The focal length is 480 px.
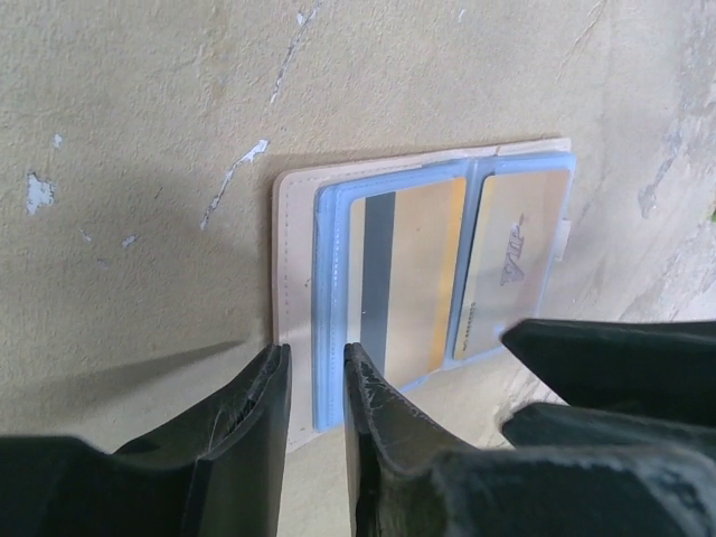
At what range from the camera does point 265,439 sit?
9.3 centimetres

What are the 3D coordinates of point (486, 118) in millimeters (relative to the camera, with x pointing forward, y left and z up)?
(189, -50, 59)

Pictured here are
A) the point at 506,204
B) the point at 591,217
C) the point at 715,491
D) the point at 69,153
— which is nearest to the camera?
the point at 715,491

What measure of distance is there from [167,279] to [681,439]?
0.453 ft

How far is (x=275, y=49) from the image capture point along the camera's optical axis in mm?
126

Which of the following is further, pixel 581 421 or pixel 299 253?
pixel 299 253

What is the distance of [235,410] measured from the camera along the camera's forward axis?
3.48 inches

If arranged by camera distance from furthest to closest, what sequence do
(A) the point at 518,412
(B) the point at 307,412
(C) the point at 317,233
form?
(B) the point at 307,412 → (C) the point at 317,233 → (A) the point at 518,412

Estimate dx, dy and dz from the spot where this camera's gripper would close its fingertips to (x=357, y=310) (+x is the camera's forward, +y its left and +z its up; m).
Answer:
(0.022, -0.012, 0.012)

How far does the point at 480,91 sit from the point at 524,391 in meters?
0.20

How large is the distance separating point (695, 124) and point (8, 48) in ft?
1.24

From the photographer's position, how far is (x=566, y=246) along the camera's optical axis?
0.895 feet

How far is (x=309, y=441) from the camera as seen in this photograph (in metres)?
0.19

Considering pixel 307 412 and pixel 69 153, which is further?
pixel 307 412

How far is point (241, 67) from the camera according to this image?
0.401ft

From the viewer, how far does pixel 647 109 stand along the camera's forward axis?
0.27 metres

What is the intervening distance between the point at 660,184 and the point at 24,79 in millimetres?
355

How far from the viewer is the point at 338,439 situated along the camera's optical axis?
0.20m

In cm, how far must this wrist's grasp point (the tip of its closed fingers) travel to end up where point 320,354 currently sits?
2.1

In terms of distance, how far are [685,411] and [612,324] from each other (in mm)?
38

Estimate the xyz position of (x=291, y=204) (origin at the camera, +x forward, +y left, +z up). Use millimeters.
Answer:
(142, 20, 19)

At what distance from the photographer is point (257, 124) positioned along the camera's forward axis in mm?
131

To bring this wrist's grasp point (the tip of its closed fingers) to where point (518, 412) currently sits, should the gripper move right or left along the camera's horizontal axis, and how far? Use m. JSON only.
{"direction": "right", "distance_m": 0.055}

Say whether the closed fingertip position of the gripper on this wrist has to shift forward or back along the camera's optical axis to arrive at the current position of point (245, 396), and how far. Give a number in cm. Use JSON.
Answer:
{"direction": "back", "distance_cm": 5.3}

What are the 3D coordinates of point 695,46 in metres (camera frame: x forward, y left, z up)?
(0.283, -0.194, 0.128)

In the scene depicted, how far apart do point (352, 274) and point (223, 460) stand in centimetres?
10.4

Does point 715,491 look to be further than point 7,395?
No
